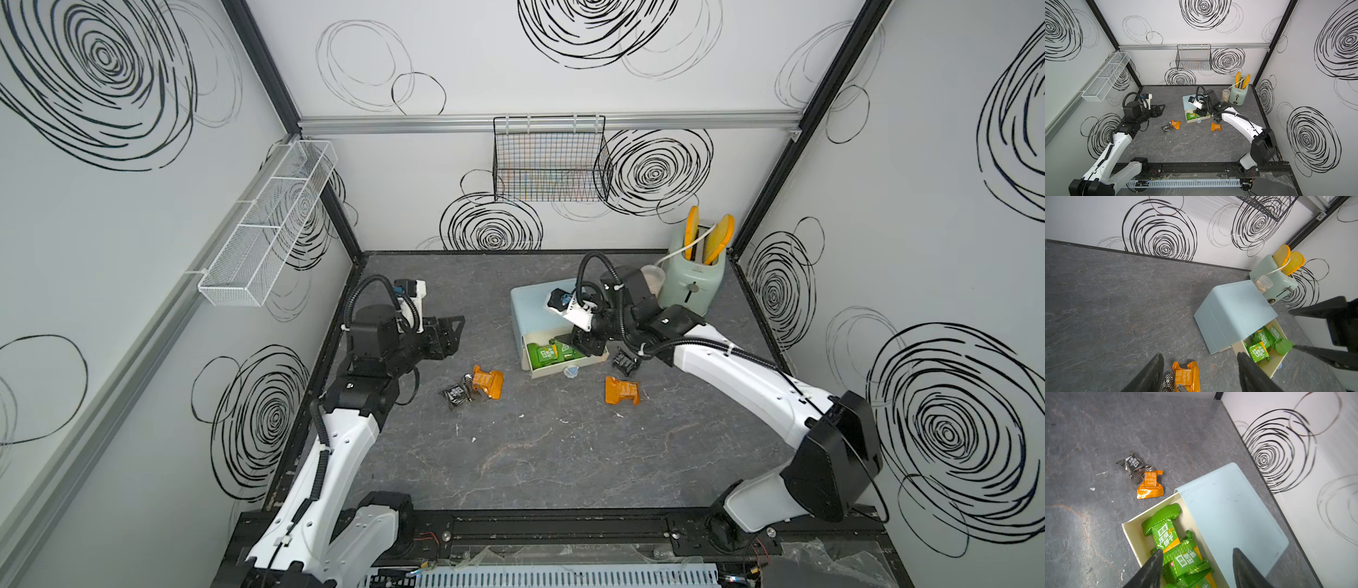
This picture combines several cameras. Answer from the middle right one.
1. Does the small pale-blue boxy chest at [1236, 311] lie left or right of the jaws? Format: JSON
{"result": "right"}
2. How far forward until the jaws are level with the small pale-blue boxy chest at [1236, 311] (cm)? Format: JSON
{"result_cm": 15.1}
